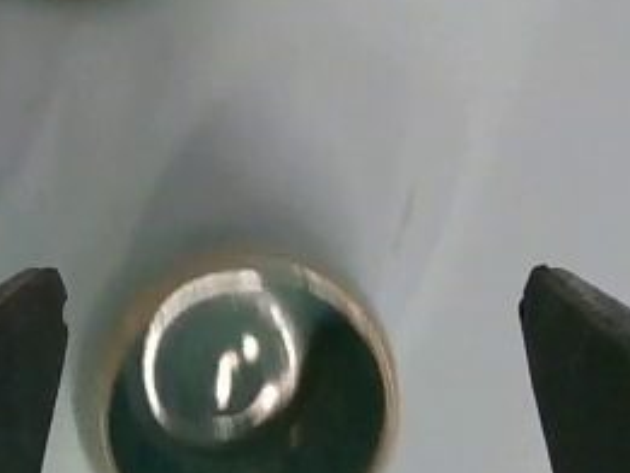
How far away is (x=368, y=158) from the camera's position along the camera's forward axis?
0.369 meters

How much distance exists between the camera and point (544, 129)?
38.3 centimetres

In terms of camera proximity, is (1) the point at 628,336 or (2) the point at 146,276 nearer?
(1) the point at 628,336

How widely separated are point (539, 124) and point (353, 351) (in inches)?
5.61

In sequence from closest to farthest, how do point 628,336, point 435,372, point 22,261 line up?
point 628,336
point 22,261
point 435,372

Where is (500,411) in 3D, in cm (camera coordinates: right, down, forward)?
(7.4, 6.9, 38.3)

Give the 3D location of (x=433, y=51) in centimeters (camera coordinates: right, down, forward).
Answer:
(4.7, -7.4, 37.2)

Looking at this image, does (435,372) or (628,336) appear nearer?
(628,336)

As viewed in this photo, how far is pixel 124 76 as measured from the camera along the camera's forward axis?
0.350 m

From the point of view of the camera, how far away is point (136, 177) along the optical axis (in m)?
0.352

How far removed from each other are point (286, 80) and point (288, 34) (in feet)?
0.058

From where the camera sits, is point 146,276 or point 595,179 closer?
point 146,276

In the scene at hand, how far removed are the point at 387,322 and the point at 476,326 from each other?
3.7 cm

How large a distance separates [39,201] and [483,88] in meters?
0.178

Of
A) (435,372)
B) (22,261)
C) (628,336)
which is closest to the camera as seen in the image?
(628,336)

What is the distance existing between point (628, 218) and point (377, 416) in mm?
163

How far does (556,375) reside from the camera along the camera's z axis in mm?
134

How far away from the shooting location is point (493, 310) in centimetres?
38.1

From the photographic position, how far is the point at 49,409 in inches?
5.61

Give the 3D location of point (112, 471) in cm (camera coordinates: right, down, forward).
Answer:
(-5.9, 6.8, 27.6)

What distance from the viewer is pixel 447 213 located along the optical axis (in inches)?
14.80

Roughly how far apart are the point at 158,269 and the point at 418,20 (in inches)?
5.53

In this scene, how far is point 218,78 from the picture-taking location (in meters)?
0.356
